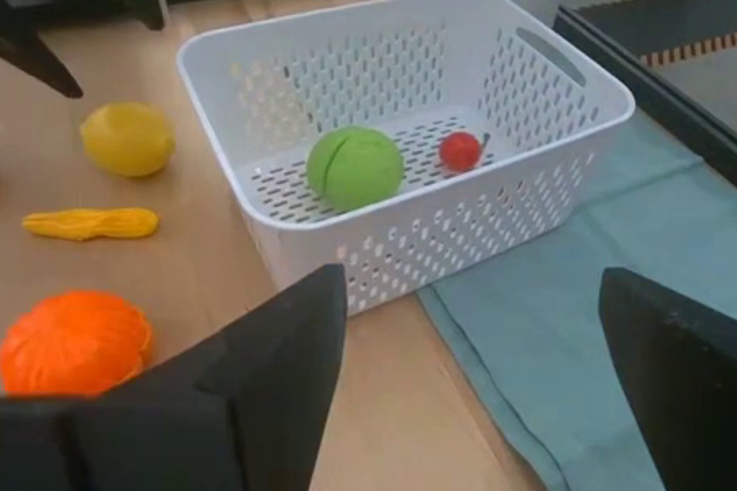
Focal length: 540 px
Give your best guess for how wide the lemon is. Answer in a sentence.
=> The real-world width of the lemon is close to 4.8 cm.
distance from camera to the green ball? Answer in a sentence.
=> The distance from the camera to the green ball is 28.4 cm.
